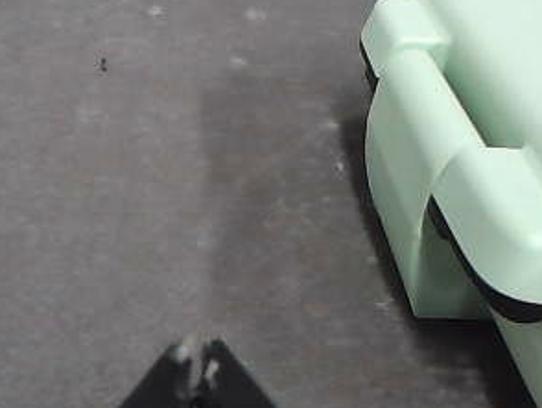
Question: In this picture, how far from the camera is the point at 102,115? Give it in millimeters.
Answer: It's 406mm away.

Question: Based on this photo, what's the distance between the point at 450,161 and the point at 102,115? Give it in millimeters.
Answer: The distance is about 199mm.

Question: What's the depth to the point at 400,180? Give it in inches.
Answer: Estimated at 12.0in.

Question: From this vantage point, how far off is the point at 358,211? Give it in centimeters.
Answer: 36.6cm from the camera.

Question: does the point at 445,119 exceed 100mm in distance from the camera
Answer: yes

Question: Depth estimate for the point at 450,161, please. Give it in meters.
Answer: About 0.266m.

